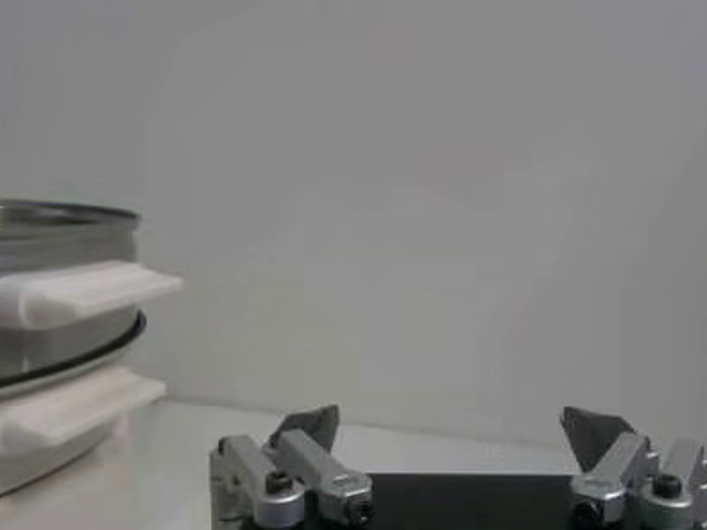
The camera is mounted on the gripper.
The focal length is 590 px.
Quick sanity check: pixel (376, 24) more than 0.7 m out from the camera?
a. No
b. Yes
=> a
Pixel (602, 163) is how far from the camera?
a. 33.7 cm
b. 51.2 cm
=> b
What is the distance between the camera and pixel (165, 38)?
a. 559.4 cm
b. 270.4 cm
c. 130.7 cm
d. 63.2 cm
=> d
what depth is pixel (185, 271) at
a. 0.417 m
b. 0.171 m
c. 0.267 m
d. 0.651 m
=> d
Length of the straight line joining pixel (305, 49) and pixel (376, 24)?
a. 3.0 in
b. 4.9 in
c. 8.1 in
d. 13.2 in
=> a
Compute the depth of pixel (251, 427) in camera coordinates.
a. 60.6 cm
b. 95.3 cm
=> a
